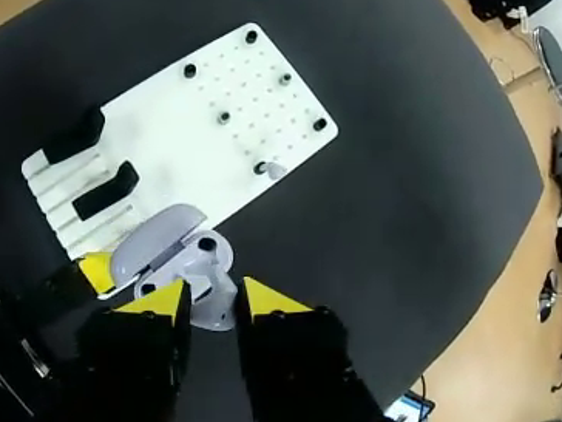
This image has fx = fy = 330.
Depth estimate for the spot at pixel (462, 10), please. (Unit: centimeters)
153.9

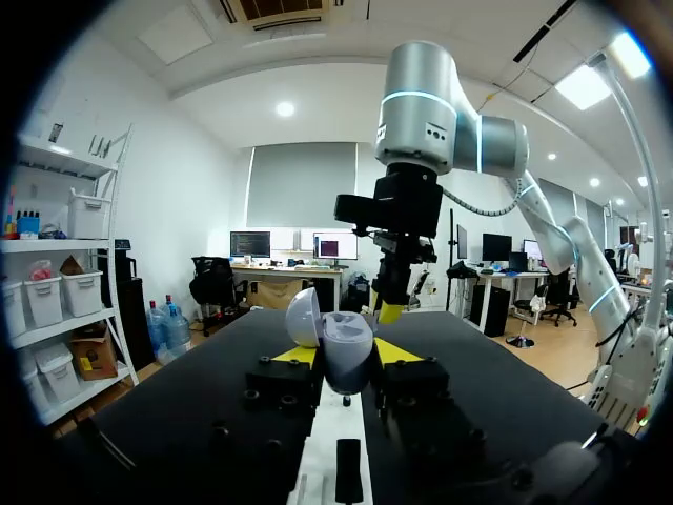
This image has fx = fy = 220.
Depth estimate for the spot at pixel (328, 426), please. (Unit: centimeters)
20.1

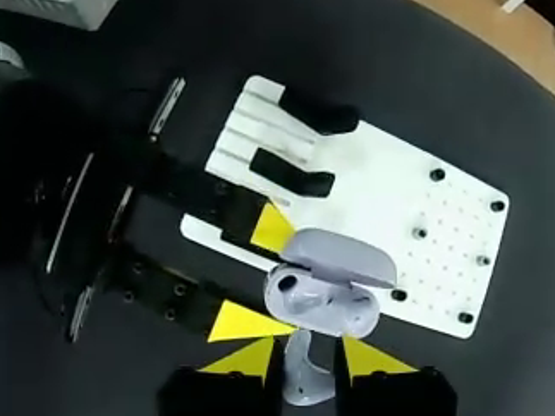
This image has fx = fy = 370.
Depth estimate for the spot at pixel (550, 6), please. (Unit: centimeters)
124.1

